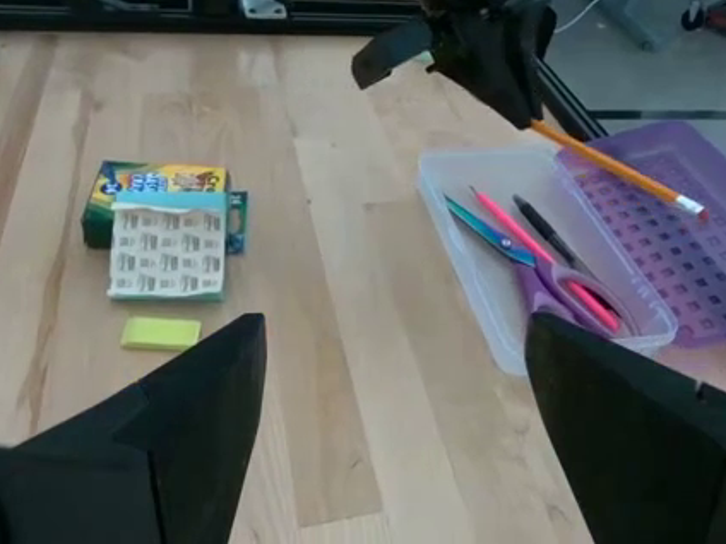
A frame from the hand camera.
Suppose the image is cut down the middle and the two halves trade places. Would the pink pen at 606,319 then sit in the right-hand half?
a) yes
b) no
b) no
Nudging the purple-handled scissors at 547,277 sideways with fingers on its right side in the camera's view: toward the gripper or away from the gripper?
a) away from the gripper
b) toward the gripper
b) toward the gripper
